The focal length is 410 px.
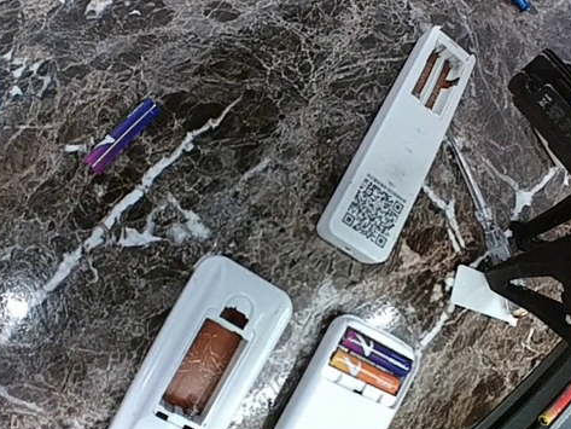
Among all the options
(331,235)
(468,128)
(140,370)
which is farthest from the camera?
(468,128)

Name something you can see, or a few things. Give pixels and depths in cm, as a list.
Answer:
- purple battery (120, 135): 18.3 cm
- orange battery (367, 371): 19.5 cm

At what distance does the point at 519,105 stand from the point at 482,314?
5.44 inches

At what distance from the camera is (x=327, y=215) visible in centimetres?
19.7

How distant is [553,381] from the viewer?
24.5 cm

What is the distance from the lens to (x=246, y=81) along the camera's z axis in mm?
211

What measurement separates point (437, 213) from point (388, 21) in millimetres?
125

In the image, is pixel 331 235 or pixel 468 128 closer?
pixel 331 235

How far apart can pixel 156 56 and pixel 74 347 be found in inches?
5.96

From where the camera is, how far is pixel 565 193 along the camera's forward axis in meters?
0.266

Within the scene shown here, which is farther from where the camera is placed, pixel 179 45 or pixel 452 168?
pixel 452 168

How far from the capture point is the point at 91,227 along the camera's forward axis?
0.184 metres

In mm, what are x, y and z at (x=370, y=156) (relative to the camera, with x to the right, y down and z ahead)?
(42, -29, 201)

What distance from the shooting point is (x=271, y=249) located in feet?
0.671

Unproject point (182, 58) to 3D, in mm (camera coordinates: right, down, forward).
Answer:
(-54, -82, 204)

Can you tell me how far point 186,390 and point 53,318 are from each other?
0.241ft

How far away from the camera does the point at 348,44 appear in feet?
0.754

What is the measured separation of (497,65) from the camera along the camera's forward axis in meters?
0.261
